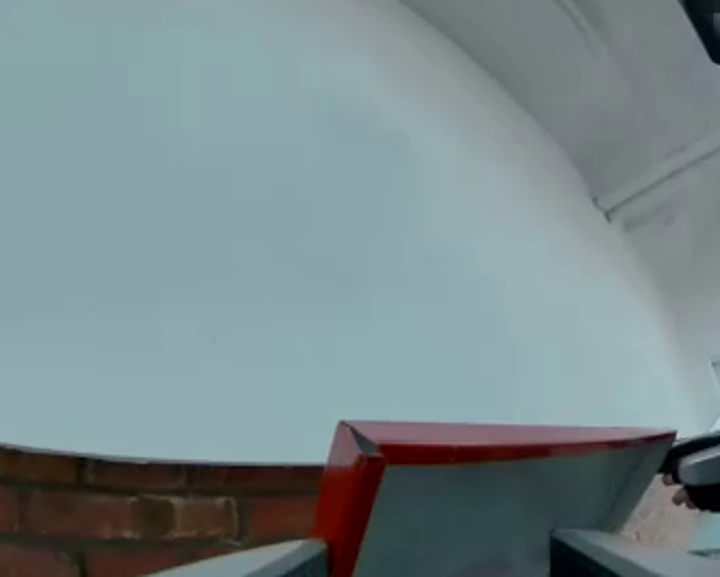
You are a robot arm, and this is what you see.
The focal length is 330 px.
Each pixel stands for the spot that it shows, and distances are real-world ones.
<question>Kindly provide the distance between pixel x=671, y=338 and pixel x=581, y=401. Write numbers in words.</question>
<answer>Two hundred twenty-five centimetres</answer>
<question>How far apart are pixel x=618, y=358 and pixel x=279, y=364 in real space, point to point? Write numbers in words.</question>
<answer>One hundred eight centimetres</answer>
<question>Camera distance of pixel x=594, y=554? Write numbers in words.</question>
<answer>Five centimetres</answer>
